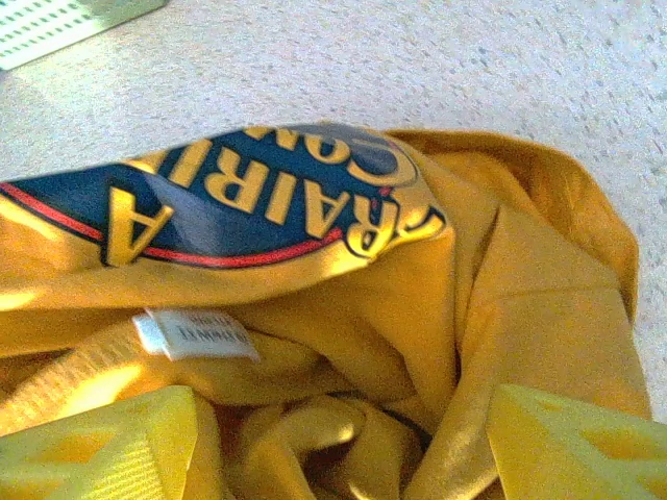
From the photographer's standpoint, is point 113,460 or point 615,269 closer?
point 113,460

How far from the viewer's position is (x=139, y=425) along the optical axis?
0.235 feet

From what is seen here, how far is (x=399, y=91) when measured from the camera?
28.8 cm

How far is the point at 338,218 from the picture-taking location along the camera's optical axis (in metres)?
0.147

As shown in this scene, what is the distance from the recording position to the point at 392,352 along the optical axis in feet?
0.584

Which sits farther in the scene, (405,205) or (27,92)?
(27,92)

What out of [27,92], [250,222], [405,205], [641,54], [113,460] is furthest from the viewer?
[27,92]

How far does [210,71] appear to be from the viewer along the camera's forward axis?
370mm

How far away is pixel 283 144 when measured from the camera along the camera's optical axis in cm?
15.1

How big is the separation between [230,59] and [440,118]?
204mm

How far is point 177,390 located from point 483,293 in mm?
135

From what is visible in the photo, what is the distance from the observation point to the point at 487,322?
0.172m

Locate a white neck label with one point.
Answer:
(198,333)

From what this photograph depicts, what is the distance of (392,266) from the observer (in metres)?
0.169

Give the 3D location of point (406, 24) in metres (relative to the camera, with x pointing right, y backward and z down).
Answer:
(0.053, -0.299, -0.170)

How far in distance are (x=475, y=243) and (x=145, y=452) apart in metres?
0.162

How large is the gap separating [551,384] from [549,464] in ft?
0.353

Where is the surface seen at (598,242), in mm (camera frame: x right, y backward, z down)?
(135, -208, -6)
